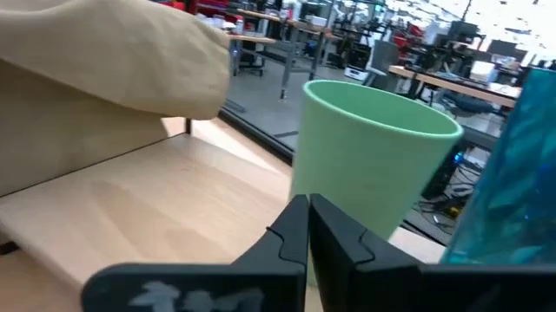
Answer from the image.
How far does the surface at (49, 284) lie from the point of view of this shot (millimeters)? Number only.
198
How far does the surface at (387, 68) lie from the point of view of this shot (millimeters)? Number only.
3321
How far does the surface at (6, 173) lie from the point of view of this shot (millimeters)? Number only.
200
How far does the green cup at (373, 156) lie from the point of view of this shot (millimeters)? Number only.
129
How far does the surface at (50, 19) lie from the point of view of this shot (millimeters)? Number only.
159
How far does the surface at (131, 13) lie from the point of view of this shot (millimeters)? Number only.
207
